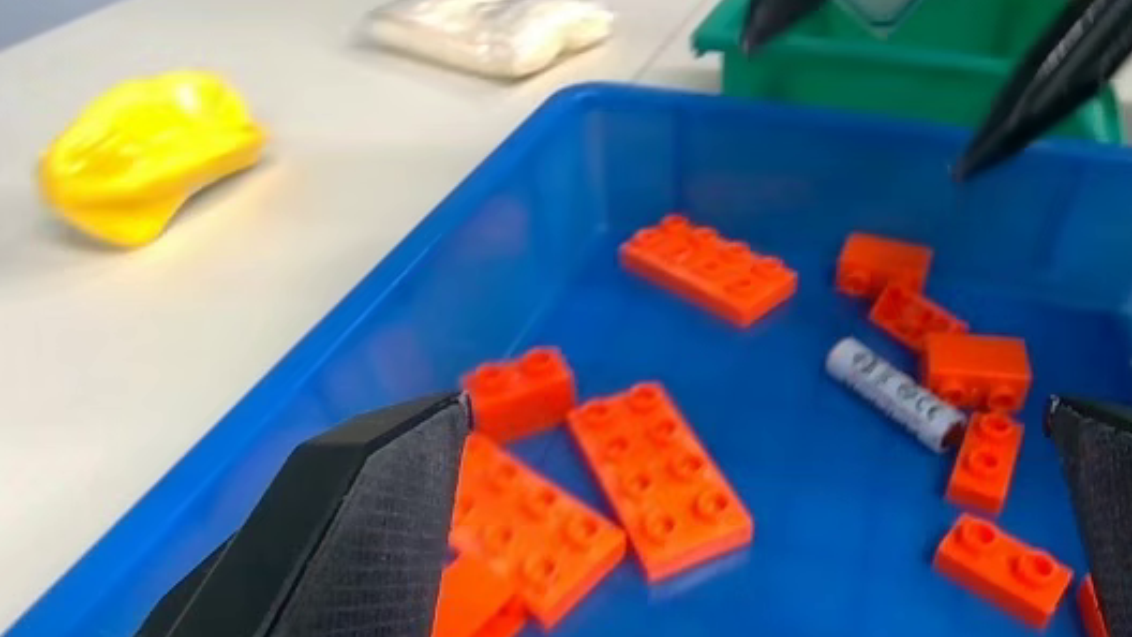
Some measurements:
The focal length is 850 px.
(1) Suppose the image is mirrored across its horizontal midline. Is the small silver-grey cylindrical battery at pixel (935, 423) then left or right of centre?
a: left
b: right
Solution: b
(2) If the small silver-grey cylindrical battery at pixel (935, 423) were pushed to the left in the image, would it end up nearer the photo's centre?
a: no
b: yes
Solution: b
